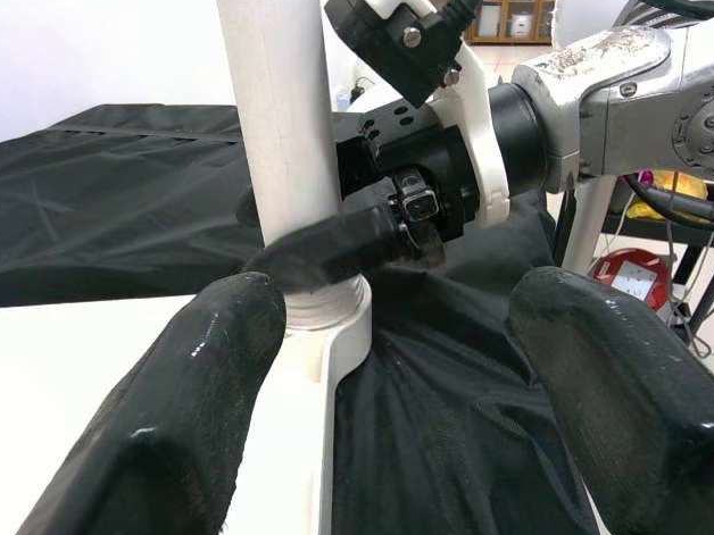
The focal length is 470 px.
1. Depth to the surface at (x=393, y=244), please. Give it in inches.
Looks like 7.2 in.
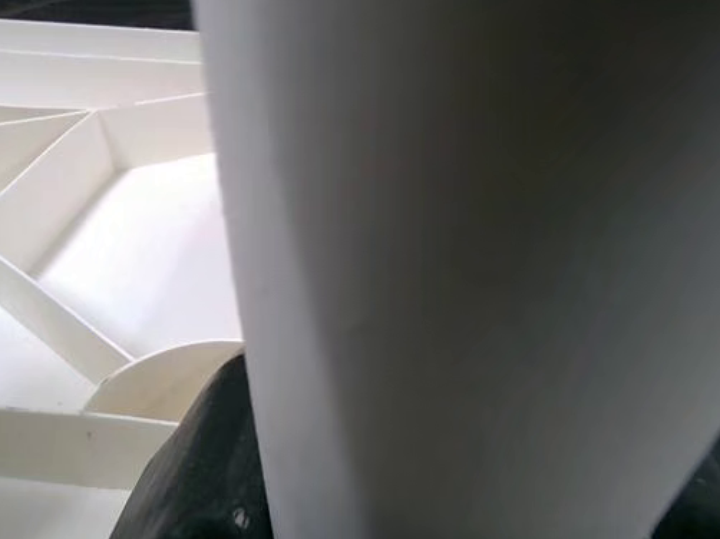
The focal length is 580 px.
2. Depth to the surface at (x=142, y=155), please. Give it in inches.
Looks like 11.6 in.
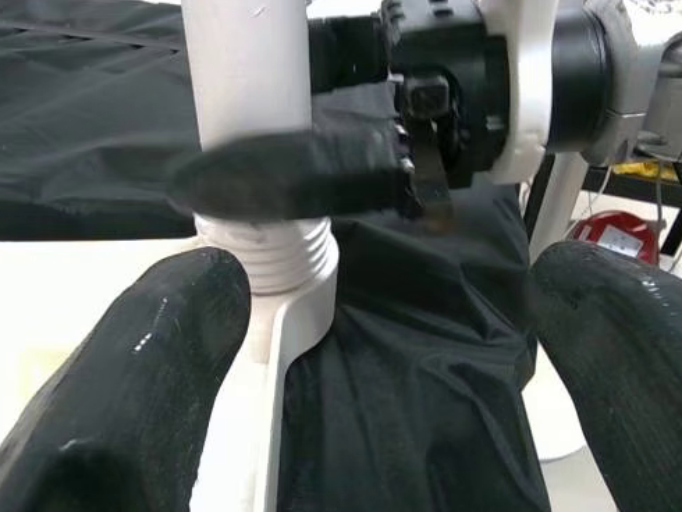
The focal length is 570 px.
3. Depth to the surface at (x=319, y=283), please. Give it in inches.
Looks like 9.0 in.
